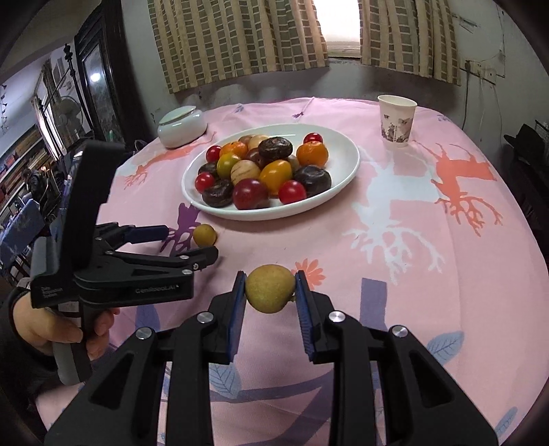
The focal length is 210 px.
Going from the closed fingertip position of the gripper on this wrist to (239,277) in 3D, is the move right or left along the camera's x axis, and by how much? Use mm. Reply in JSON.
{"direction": "left", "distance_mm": 19}

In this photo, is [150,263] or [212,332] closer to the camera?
[212,332]

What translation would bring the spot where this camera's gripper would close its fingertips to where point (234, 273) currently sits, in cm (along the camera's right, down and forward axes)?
(-3.7, 1.1, 6.8)

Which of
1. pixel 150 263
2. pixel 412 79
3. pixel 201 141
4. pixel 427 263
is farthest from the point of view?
pixel 412 79

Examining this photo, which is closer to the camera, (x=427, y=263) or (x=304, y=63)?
(x=427, y=263)

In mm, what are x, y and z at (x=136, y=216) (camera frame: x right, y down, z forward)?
(-225, -12, 299)

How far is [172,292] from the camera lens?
0.123 metres

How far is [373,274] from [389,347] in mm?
117

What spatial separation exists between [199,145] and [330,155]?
0.303 meters

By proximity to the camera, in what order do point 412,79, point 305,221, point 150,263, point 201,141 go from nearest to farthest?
point 150,263, point 305,221, point 201,141, point 412,79

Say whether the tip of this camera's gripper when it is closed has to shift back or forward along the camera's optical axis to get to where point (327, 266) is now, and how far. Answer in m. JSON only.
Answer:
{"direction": "forward", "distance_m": 0.055}

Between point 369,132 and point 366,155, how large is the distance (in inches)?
3.90

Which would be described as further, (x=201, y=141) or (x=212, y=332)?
(x=201, y=141)

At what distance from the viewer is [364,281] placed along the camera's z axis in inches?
6.52

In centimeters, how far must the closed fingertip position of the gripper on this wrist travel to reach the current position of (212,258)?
8.2

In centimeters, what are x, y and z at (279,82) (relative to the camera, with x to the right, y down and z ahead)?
(3.7, -71.9, 89.9)

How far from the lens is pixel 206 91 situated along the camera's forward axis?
1030 mm

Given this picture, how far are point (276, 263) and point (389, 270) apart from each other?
106 mm

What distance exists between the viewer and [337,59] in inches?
28.32

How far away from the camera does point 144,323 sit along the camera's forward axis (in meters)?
0.169

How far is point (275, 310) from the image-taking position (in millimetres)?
105

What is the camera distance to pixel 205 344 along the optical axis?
0.218 ft

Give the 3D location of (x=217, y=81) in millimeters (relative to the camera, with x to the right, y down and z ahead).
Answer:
(-306, -806, 968)

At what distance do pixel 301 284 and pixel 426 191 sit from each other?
0.225m

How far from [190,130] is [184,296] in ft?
1.534

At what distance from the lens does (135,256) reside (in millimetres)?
125

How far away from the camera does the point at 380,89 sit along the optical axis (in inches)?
29.39
